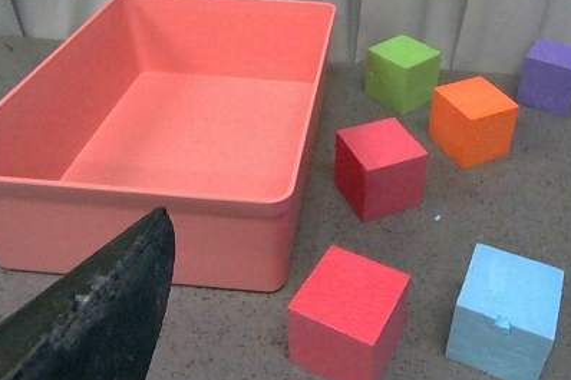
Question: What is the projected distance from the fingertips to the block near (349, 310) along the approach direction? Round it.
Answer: 17 cm.

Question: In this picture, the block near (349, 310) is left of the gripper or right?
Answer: Left.

